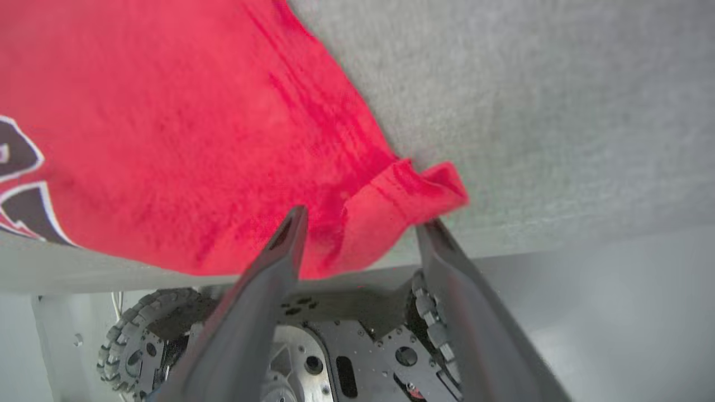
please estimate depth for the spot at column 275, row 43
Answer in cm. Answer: The camera is 10.3 cm from the spot at column 275, row 43.
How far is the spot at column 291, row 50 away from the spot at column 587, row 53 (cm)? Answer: Roughly 10.0 cm.
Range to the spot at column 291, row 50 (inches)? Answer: It's roughly 4.0 in from the lens.
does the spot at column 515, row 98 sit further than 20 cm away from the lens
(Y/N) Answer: N
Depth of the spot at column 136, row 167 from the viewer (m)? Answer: Depth: 0.141 m.
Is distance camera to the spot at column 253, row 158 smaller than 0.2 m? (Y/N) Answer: Y
